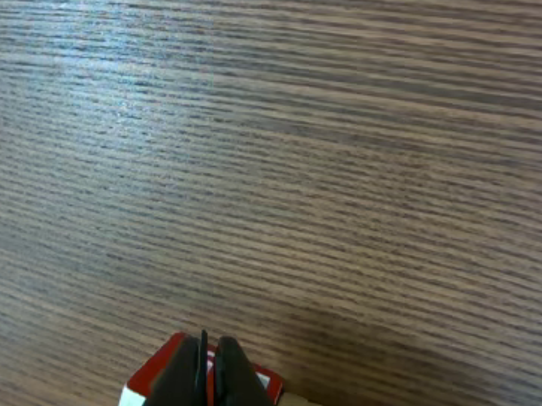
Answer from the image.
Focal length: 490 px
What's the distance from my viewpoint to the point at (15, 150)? ~0.128 meters.
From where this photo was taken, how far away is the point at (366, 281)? ~0.115 meters.
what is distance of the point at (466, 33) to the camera ~0.104 meters.
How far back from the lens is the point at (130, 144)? ~0.121 meters.
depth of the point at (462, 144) ~0.107 meters.
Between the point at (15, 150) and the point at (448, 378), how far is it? ~0.124 meters.
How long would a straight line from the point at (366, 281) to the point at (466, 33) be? ~0.057 meters.
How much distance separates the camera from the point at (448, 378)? ~0.115 meters.
